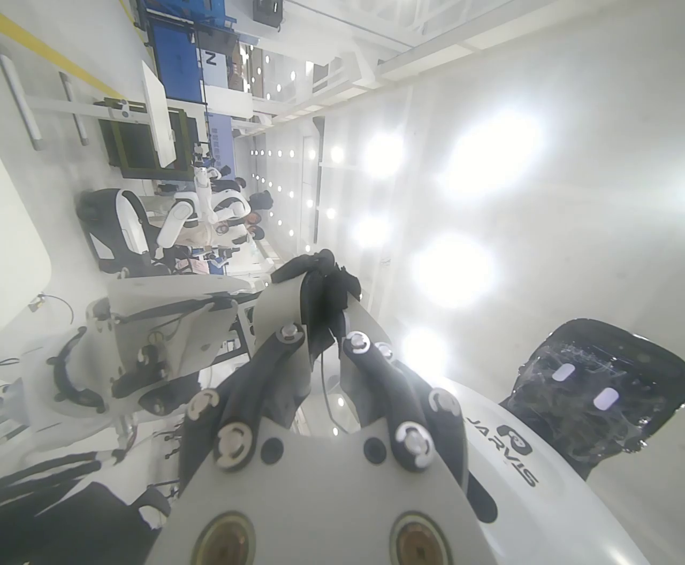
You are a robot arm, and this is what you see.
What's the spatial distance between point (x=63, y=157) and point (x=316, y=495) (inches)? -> It comes to 102.4 inches.
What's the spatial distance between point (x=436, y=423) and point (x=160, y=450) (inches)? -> It comes to 157.7 inches.
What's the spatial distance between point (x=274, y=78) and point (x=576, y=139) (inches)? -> It comes to 257.9 inches.
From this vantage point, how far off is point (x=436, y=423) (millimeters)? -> I'd say 68 millimeters.
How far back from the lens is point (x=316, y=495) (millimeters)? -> Estimated at 53 millimeters.
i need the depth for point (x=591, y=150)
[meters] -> 2.299 meters from the camera.
